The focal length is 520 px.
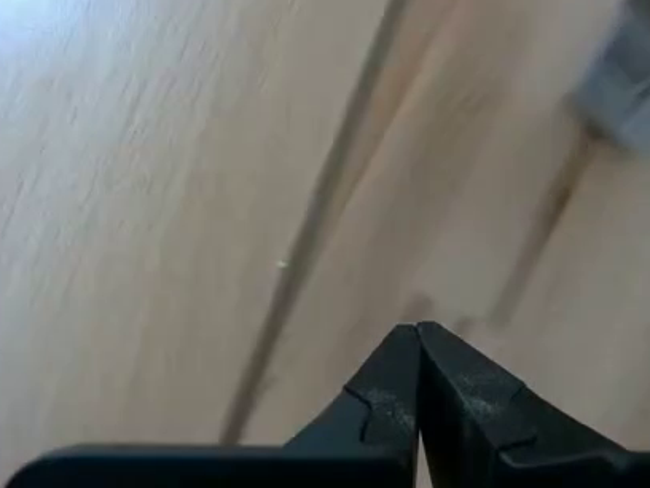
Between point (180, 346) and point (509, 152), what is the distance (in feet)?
0.580

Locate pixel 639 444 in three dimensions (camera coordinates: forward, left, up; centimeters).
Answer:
(20.1, -13.0, -8.3)

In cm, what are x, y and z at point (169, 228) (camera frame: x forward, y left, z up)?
(25.6, 7.5, 0.7)

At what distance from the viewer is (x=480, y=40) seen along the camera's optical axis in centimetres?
24.6

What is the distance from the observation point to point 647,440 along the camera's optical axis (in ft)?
0.659

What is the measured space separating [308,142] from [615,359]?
16.9 cm

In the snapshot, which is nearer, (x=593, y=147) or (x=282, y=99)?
(x=593, y=147)

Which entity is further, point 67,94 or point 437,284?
point 67,94

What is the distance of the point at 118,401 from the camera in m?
0.245

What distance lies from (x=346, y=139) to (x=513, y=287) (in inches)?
4.09

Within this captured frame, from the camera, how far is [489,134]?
0.776ft

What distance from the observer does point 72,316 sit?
0.842 ft

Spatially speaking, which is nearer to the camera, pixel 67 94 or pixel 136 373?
pixel 136 373

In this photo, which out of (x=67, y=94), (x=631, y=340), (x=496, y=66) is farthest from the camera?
(x=67, y=94)

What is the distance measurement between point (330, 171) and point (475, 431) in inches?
7.68

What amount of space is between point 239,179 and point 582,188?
160mm

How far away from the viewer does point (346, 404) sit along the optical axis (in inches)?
2.74

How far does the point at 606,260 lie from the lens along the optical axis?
217mm

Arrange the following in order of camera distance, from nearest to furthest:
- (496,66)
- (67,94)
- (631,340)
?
(631,340) < (496,66) < (67,94)

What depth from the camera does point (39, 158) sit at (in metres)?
0.276

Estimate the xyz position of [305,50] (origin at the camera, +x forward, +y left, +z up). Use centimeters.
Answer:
(26.1, 0.9, 9.7)

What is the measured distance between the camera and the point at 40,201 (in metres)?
0.271

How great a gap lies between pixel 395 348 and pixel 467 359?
13 mm
